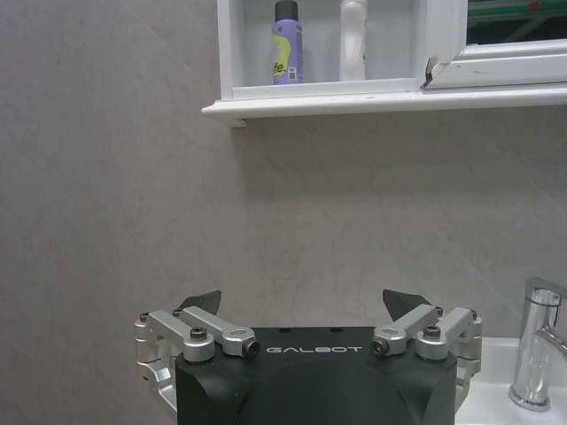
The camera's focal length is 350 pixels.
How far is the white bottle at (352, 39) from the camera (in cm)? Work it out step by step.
Real span ~ 3.4 cm
Edges: (341, 39), (365, 40)
Span in the image = sqrt((365 - 341)**2 + (40 - 39)**2) = 24 px
Distance = focal length * real span / span in the image = 350 * 3.4 / 24 = 49.6 cm
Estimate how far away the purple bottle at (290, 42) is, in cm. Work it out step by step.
Real span ~ 4.1 cm
Edges: (273, 42), (301, 42)
Span in the image = 301 - 273 = 28 px
Distance = focal length * real span / span in the image = 350 * 4.1 / 28 = 51.2 cm
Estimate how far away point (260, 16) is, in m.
0.572
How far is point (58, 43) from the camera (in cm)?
61.9
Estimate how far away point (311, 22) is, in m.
0.565
